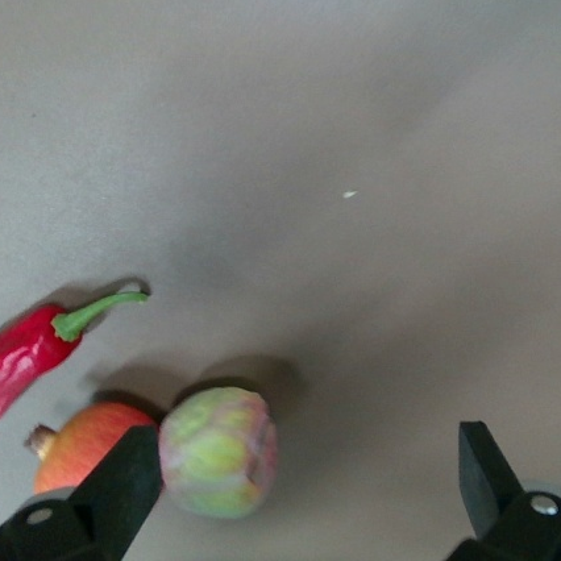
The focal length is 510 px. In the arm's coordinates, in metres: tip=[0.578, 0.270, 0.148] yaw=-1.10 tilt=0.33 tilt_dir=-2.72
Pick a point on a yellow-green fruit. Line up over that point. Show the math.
Yellow-green fruit: pixel (217, 448)
Going straight down, the gripper lands at: (325, 239)
Gap right in the picture: about -0.063 m
Gap up in the picture: about -0.104 m
Picture right, in the arm's axes = (cos(yaw), sin(yaw)) = (cos(-1.10), sin(-1.10)) = (0.454, -0.891)
Picture up, in the arm's axes = (-sin(yaw), cos(yaw)) = (0.891, 0.454)
Move = gap right * picture right + gap up * picture up = -0.063 * (0.454, -0.891) + (-0.104) * (0.891, 0.454) = (-0.121, 0.009) m
New position = tip + move = (0.578, 0.270) + (-0.121, 0.009) = (0.457, 0.279) m
Length of the move = sqrt((-0.121)^2 + 0.009^2) = 0.121 m
Lined up already (within 0.02 m)? 0.121 >= 0.02, so no
